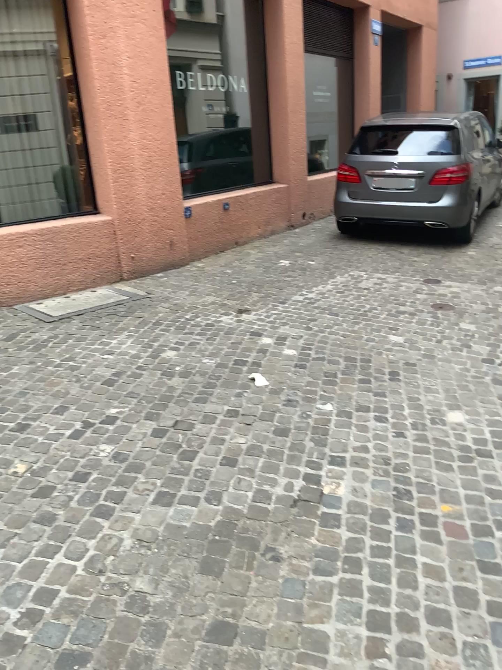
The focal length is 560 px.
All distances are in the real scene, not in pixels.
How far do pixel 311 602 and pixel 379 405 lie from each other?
1483mm

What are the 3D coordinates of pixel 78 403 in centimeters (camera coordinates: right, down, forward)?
(-97, 42, 314)

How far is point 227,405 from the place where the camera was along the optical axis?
316cm

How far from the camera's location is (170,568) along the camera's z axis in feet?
6.63

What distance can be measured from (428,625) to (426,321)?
2.93 meters

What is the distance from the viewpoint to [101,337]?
4059 millimetres

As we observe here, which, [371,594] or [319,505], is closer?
[371,594]

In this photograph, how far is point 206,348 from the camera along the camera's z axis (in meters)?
3.92

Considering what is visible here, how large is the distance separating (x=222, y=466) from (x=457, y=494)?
1.06 metres

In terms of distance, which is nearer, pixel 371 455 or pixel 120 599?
pixel 120 599

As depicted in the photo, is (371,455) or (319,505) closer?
(319,505)

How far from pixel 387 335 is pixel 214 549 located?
2.52m

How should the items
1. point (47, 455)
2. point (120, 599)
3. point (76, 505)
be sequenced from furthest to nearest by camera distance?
point (47, 455) → point (76, 505) → point (120, 599)

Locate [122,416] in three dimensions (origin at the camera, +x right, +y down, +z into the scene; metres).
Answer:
(-0.69, 0.48, 3.02)

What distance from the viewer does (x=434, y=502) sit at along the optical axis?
2.40 metres

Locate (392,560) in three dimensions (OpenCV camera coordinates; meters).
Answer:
(0.53, 0.87, 2.08)

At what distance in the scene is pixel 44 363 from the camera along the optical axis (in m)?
3.62

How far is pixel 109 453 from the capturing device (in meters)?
2.69

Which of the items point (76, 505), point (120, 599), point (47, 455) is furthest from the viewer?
point (47, 455)

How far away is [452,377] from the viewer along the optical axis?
3553mm

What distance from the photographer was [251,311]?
15.3 feet

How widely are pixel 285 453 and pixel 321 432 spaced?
29 cm

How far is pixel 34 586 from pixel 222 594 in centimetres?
66
